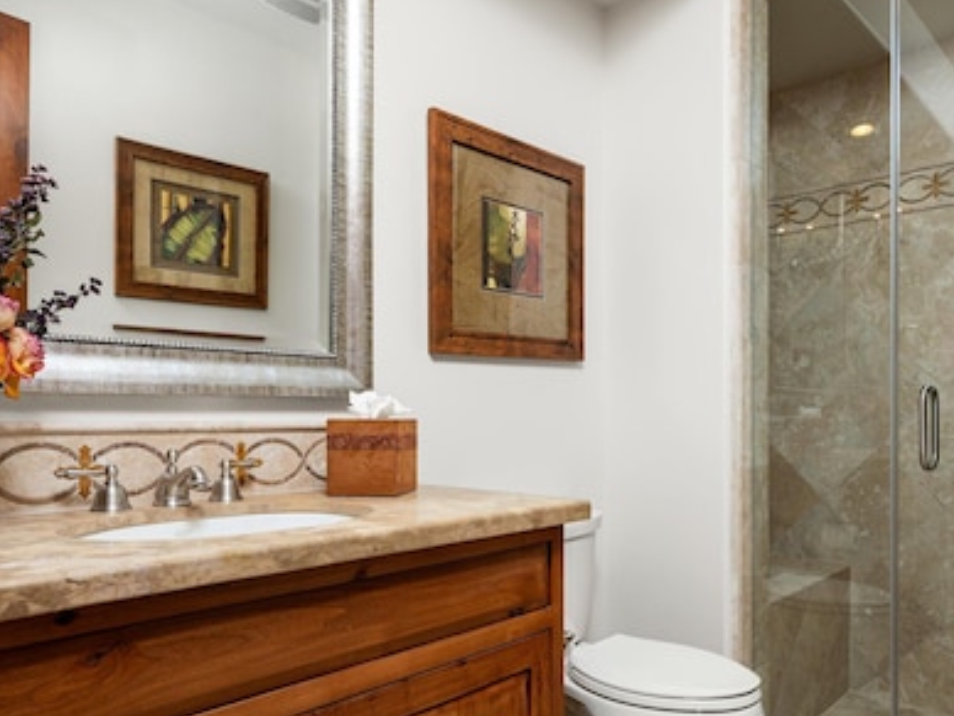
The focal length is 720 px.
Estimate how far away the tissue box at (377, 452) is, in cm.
138.6
